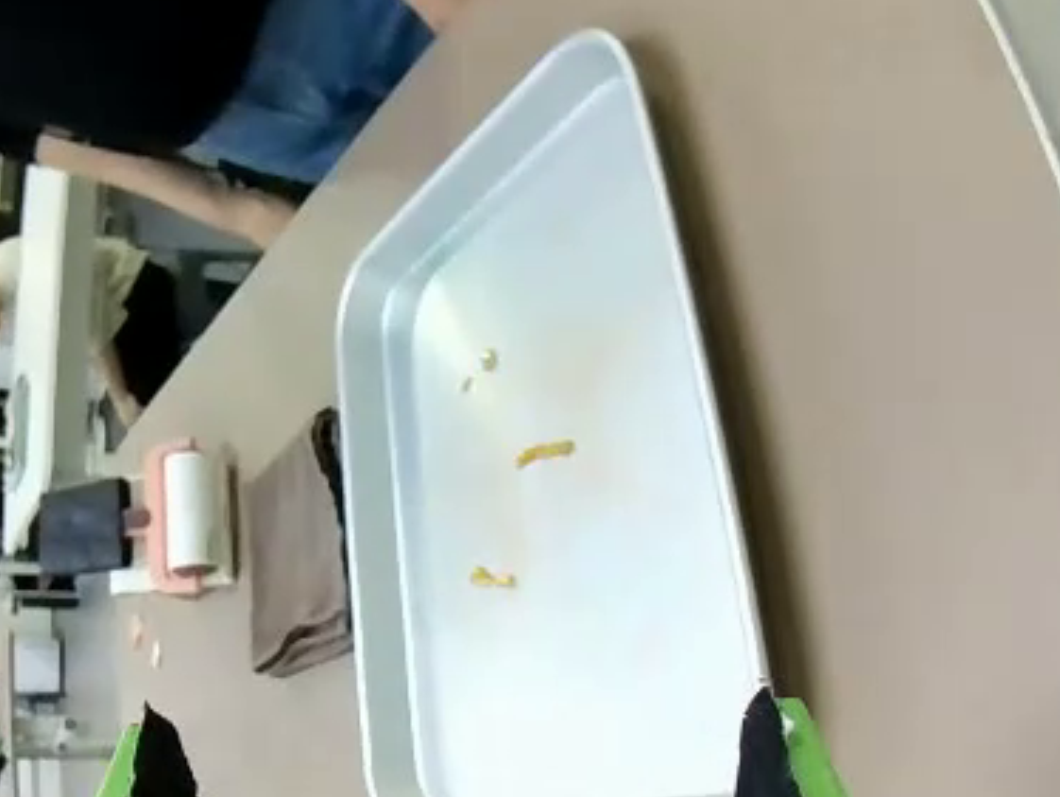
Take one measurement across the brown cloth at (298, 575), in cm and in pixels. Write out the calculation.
Physical size ≈ 16.9 cm
Edge pixels: (293, 442), (303, 669)
Size in pixels = √((303 - 293)² + (669 - 442)²) = 227 px
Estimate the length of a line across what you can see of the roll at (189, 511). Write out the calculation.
Physical size ≈ 10.8 cm
Edge pixels: (188, 451), (192, 573)
Size in pixels = √((192 - 188)² + (573 - 451)²) = 122 px
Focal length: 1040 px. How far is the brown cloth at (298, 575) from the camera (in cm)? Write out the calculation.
Depth = focal length × physical size / size in pixels = 1040 × 16.9 / 227 = 77.4 cm
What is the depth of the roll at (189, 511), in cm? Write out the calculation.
Depth = focal length × physical size / size in pixels = 1040 × 10.8 / 122 = 92.1 cm
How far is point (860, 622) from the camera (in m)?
0.334
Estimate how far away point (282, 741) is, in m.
0.766
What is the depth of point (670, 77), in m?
0.442
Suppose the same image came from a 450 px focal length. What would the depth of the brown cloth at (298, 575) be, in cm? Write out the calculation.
Depth = focal length × physical size / size in pixels = 450 × 16.9 / 227 = 33.5 cm
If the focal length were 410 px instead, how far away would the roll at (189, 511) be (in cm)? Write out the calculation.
Depth = focal length × physical size / size in pixels = 410 × 10.8 / 122 = 36.3 cm
